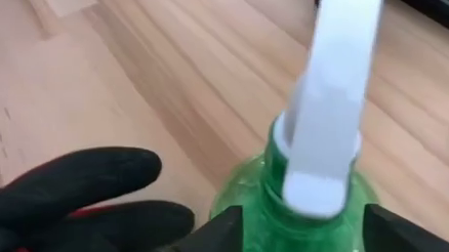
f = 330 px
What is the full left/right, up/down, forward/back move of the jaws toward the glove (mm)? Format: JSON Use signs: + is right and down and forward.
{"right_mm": -131, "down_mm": 37, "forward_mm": 43}

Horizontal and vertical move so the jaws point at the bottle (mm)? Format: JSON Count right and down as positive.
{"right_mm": -4, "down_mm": -23}

